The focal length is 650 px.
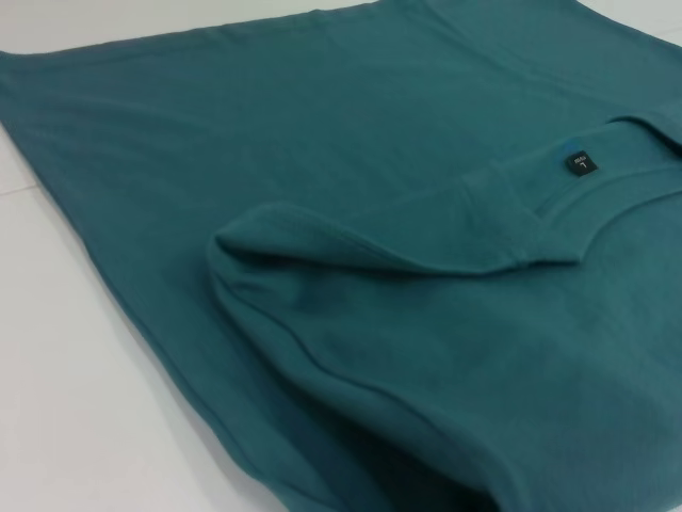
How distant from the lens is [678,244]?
0.341 metres

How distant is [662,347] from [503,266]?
0.245 ft

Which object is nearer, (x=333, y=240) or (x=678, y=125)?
(x=333, y=240)

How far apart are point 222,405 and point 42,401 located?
62mm

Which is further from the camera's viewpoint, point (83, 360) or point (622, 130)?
point (622, 130)

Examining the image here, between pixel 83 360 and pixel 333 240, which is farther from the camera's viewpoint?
pixel 333 240

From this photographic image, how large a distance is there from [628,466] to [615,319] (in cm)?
8.0

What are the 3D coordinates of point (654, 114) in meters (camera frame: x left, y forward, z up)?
(-0.216, 0.442, 0.098)

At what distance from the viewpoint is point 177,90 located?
16.29 inches

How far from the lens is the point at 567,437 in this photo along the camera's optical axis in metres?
0.234

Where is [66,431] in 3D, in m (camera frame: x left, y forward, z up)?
(0.090, 0.222, -0.058)

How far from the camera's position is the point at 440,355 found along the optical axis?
26.0 cm

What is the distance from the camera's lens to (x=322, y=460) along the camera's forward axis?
0.223m

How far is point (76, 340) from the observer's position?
9.98 inches

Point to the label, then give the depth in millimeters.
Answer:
(581, 163), 390 millimeters

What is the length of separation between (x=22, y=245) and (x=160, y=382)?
0.104m

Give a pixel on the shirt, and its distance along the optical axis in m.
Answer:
(352, 319), 0.271 m

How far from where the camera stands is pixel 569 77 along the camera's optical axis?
0.493 meters

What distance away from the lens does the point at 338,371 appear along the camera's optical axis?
9.73 inches
